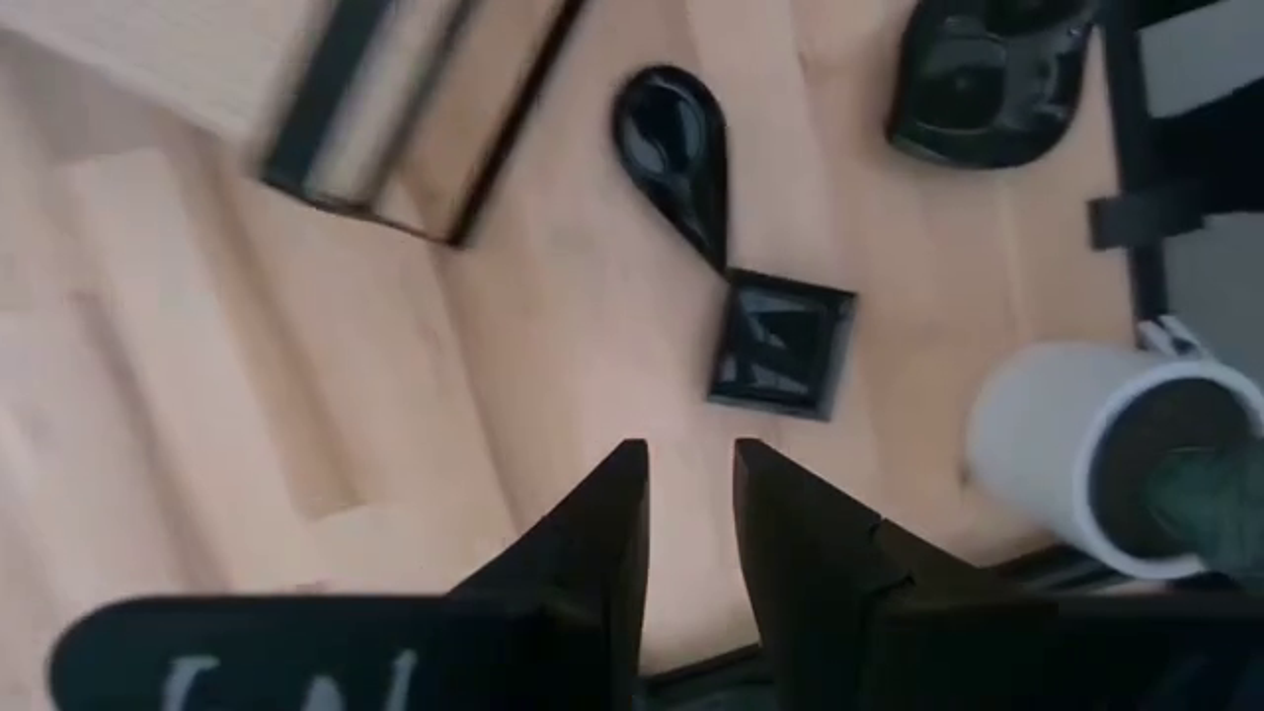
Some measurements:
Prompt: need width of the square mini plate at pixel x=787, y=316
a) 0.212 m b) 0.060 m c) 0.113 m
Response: b

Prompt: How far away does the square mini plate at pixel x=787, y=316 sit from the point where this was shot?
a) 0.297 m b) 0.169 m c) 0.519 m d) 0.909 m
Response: a

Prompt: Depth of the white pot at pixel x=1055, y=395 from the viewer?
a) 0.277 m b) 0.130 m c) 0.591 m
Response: a

